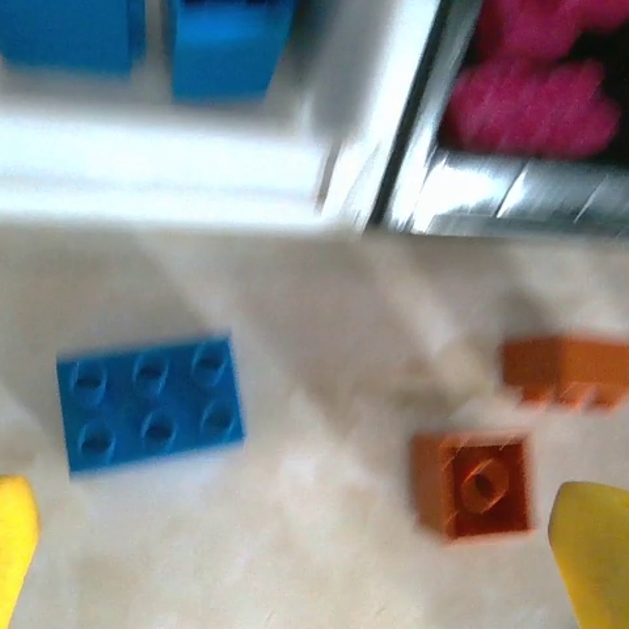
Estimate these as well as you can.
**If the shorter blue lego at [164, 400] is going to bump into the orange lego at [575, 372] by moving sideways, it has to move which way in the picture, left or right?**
right

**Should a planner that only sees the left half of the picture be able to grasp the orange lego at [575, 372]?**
no

